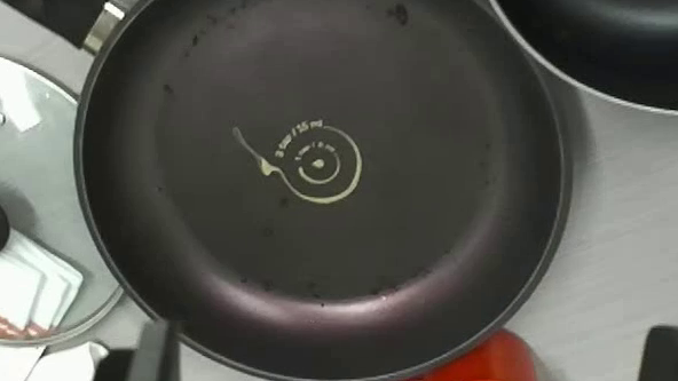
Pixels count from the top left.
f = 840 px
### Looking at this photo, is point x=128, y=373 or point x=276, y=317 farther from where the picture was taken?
That's point x=276, y=317.

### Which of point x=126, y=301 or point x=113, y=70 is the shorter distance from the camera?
Should be point x=113, y=70.

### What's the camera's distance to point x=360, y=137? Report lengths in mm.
It's 568 mm away.

